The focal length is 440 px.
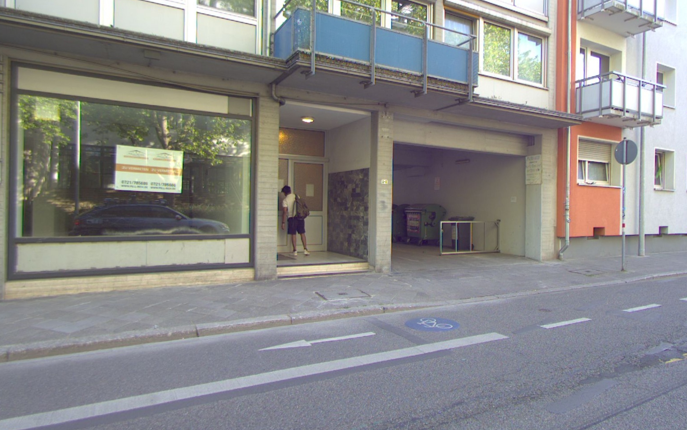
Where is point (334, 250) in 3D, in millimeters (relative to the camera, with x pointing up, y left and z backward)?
(-851, 203, -11011)

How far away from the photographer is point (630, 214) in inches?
529

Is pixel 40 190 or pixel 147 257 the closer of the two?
pixel 147 257

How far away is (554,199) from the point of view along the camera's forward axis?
1197 centimetres

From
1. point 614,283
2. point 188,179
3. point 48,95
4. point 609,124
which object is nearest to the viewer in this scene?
point 48,95

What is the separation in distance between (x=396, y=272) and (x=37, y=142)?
9225mm

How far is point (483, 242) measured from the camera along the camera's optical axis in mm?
13836

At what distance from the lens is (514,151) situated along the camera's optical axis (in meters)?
12.2

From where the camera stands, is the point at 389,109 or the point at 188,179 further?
the point at 188,179

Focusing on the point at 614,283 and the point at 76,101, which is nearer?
the point at 76,101

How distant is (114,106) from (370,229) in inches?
207

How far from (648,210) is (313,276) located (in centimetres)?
1199

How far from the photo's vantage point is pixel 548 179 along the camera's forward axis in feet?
38.9

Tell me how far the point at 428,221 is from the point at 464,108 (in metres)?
5.77

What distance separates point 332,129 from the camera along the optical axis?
11.2 m

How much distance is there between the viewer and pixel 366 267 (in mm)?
9458

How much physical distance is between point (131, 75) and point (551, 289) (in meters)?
8.35

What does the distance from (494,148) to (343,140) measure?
166 inches

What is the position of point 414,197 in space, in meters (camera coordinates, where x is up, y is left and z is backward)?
(0.67, -2.84, -17.27)

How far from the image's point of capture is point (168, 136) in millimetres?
11037

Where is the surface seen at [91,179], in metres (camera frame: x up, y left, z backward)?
(1.46, 10.64, -19.43)

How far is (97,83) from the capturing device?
283 inches

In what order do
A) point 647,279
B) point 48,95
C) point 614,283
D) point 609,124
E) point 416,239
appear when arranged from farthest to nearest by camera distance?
point 416,239 → point 609,124 → point 647,279 → point 614,283 → point 48,95
